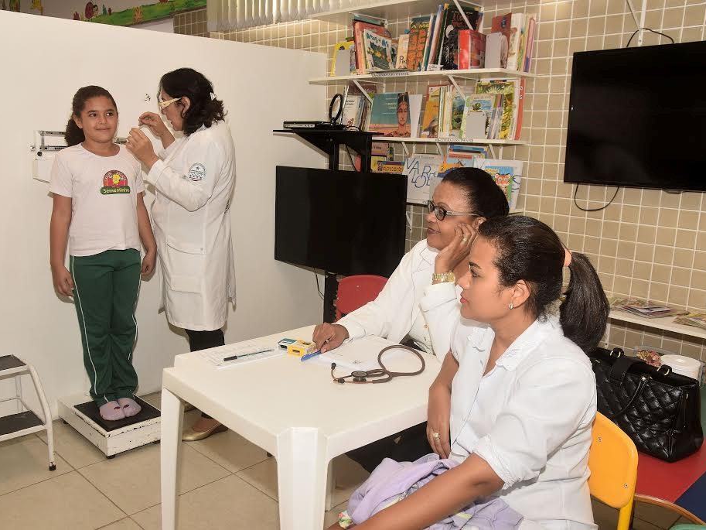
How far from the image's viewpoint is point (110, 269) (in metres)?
2.88

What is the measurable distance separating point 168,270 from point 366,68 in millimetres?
1594

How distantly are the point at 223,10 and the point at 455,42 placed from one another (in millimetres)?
2370

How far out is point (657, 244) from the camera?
9.50 ft

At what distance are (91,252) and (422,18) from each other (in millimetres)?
2043

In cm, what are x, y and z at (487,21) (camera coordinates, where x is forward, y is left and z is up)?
(335, -71, 128)

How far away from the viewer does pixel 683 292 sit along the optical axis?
2.84 m

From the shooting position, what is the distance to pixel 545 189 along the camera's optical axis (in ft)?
10.5

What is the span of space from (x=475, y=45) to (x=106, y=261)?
204 centimetres

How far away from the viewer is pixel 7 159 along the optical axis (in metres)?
2.88

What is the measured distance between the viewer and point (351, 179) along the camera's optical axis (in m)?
3.52

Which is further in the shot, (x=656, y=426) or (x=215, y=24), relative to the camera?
(x=215, y=24)

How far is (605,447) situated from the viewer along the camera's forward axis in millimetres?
1425

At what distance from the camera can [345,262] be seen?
364cm

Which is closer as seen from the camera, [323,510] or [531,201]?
[323,510]

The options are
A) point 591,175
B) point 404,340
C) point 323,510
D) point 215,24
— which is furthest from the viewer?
point 215,24

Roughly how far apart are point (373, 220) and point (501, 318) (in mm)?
2042

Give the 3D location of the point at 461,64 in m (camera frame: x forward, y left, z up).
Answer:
(3.16, -0.54, 0.99)

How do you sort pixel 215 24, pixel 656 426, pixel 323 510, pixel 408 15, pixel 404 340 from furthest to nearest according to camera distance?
pixel 215 24
pixel 408 15
pixel 404 340
pixel 656 426
pixel 323 510

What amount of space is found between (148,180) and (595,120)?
206 cm

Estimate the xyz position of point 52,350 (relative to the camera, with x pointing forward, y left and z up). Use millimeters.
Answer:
(3147, 1499, -425)

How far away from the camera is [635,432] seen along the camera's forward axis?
1799 millimetres
